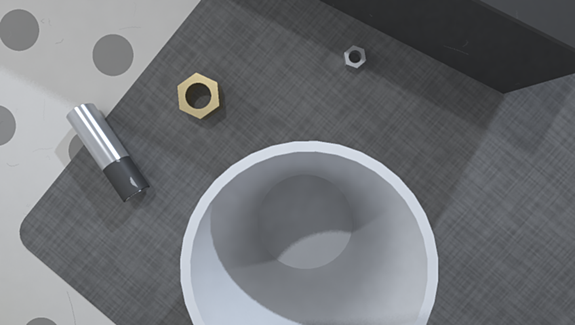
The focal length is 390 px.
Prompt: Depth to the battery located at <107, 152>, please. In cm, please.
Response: 18.5

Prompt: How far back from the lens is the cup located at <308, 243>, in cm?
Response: 19.2

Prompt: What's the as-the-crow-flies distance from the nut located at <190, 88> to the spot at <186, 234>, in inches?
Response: 3.8

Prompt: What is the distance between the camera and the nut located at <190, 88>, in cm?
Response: 19.0

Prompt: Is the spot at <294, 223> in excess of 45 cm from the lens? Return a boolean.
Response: False

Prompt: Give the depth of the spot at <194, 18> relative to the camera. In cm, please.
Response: 19.5

